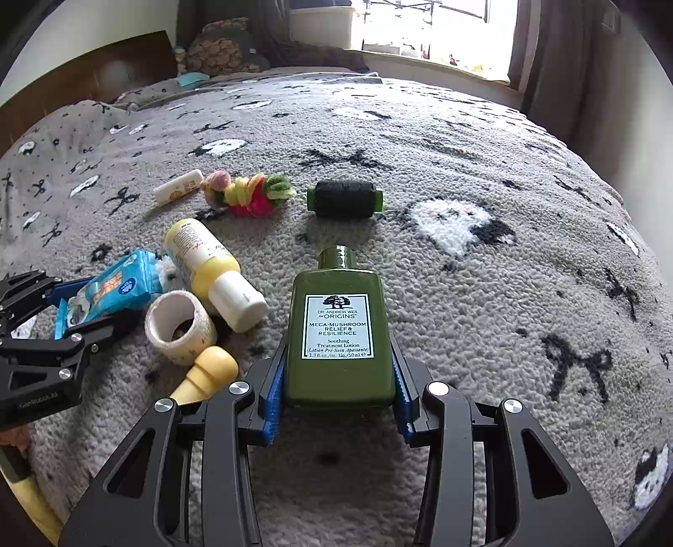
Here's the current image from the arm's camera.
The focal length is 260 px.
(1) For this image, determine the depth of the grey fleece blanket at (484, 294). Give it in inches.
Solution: The depth is 5.6 in.
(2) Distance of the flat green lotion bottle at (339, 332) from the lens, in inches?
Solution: Maybe 3.8 in.
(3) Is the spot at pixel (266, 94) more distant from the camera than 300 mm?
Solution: yes
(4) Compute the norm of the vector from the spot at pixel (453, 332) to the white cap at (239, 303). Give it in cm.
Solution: About 11.1 cm apart.
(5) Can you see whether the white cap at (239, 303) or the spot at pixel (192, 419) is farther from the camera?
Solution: Looks like the white cap at (239, 303).
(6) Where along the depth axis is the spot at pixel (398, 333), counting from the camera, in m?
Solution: I'd say 0.127 m.
